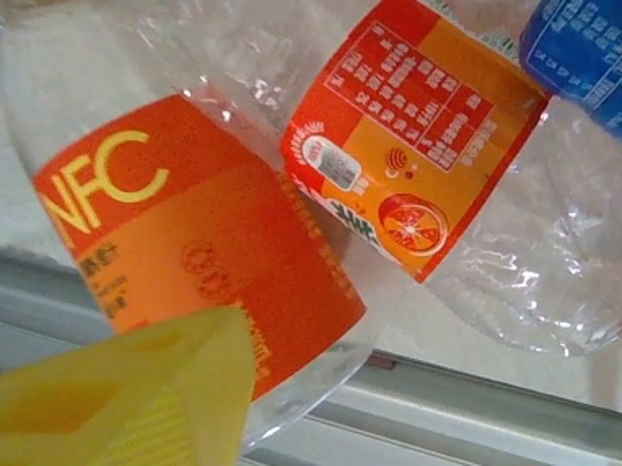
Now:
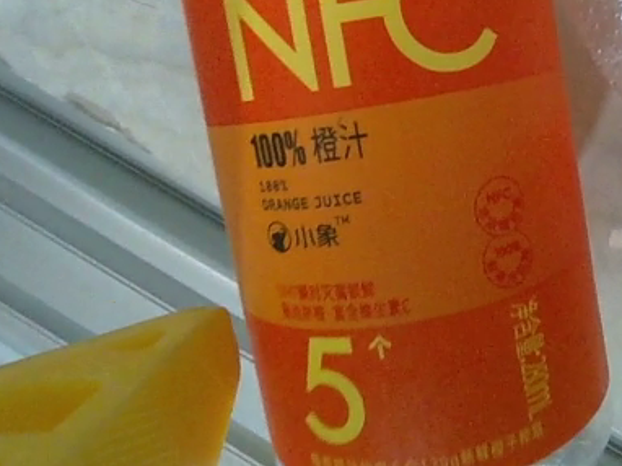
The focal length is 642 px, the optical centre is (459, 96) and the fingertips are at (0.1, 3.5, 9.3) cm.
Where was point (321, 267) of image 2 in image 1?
[125, 318]
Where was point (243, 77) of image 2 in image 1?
[65, 235]
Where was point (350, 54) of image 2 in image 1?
[94, 210]
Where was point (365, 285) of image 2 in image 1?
[145, 321]
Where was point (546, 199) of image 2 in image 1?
[233, 242]
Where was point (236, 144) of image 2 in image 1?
[80, 268]
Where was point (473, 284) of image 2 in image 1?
[195, 303]
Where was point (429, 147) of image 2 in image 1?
[147, 241]
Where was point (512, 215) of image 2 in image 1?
[207, 259]
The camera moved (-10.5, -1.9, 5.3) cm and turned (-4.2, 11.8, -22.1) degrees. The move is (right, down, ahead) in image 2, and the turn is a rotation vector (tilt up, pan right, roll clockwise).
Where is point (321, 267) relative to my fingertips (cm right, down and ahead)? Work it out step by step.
In image 1: (125, 318)
Lens distortion: small
Without the rotation = (125, 318) rotated by (4.2, -11.8, 22.1) degrees = (-118, 110)
Shift in x = -118 - 321 = -439 px
Pixels from centre = -118 - 459 = -577 px
Depth = (focal length × move right - pixels from centre × move ahead) / shift = (642 × (-10.5) - (-577) × 5.3) / (-439) = (-6741 - (-3058.1)) / (-439) = -3682.9 / (-439) = 8.4 cm
Right of the camera = (x - centre x) × depth / focal length = (321 - 459) × 8.4 / 642 = -1.8 cm
Down from the camera = (y - centre y) × depth / focal length = (267 - 96) × 8.4 / 642 = 2.2 cm
From the fingertips = (right, down, depth) - fingertips = (-1.8, 2.2, 8.4) - (0.1, 3.5, 9.3) = (-1.9, -1.3, -0.9) cm
If I closed now, would that point be between the fingertips? maybe
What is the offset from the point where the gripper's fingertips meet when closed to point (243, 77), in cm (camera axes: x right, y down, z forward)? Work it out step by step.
In image 1: (65, 235)
Lens distortion: small
Without the rotation = (65, 235) rotated by (4.2, -11.8, 22.1) degrees = (-161, -5)
Shift in x = -161 - 243 = -404 px
Pixels from centre = -161 - 459 = -620 px
Depth = (focal length × move right - pixels from centre × move ahead) / shift = (642 × (-10.5) - (-620) × 5.3) / (-404) = (-6741 - (-3286)) / (-404) = -3455 / (-404) = 8.6 cm
Right of the camera = (x - centre x) × depth / focal length = (243 - 459) × 8.6 / 642 = -2.9 cm
Down from the camera = (y - centre y) × depth / focal length = (77 - 96) × 8.6 / 642 = -0.3 cm
From the fingertips = (right, down, depth) - fingertips = (-2.9, -0.3, 8.6) - (0.1, 3.5, 9.3) = (-3.0, -3.8, -0.7) cm
If I closed now, would that point be between the fingertips? no
